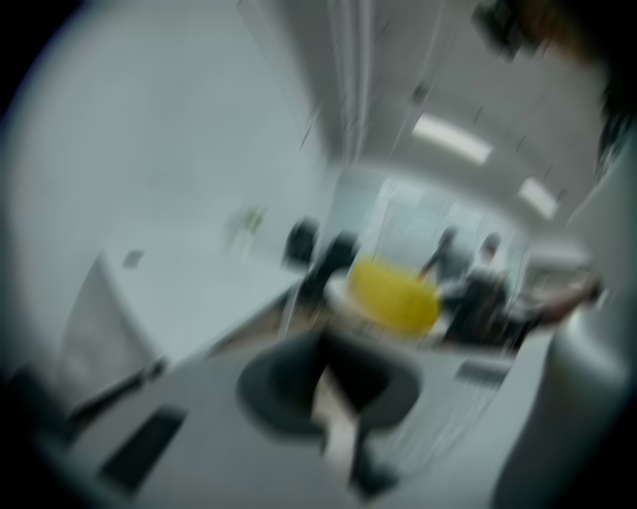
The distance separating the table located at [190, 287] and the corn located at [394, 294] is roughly 0.5 m.
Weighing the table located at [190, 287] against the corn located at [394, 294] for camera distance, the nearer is the corn.
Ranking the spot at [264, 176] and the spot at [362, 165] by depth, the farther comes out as the spot at [362, 165].
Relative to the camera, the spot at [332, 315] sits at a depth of 2.2 m.
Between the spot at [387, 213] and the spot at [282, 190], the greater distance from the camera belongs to the spot at [387, 213].
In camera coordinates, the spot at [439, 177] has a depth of 2.5 m.
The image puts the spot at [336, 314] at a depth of 2.2 m.
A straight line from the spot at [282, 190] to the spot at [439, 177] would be 3.3 m long.
